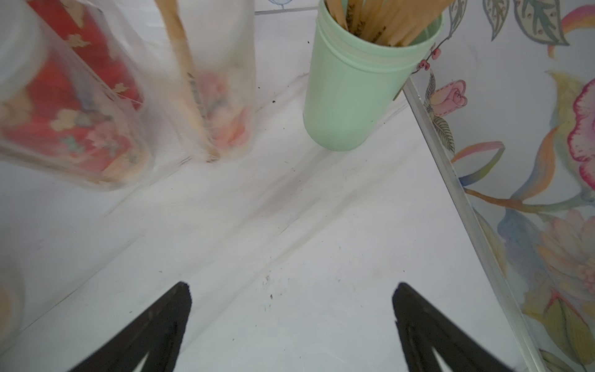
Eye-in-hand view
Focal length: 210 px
What planar move lines the claw up with the red cup @ (64,106), no forward motion (cm)? Format: JSON Positive means right and down. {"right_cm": -18, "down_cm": -6}
How far left or right should I steer the arm to line up with the cream cup @ (222,106) (cm)? Format: JSON Count right as positive. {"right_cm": -6}
Ignoring left-right and up-down, how far ahead of the fingers along the tool axis is the red cup @ (64,106) (cm)? Format: JSON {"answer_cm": 10}
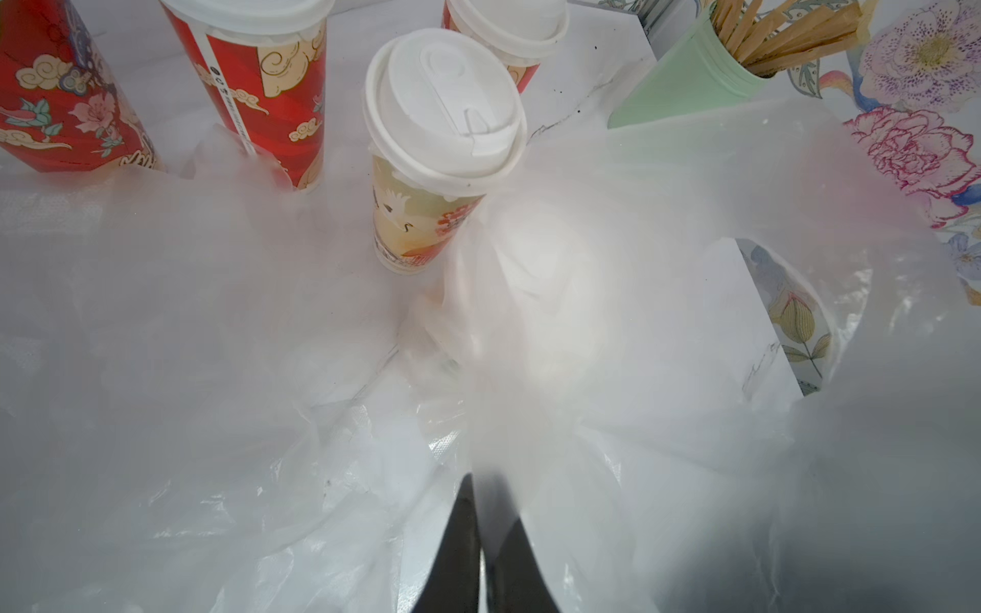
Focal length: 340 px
What planar move lines the claw up with the cream cup @ (443,105), no forward motion (cm)? Format: JSON Count right and down as positive. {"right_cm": -2, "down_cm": -9}
Ignoring left-right and up-down, how far ahead of the fingers along the tool axis is the cream cup @ (443,105) (cm)? Format: JSON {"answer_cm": 13}
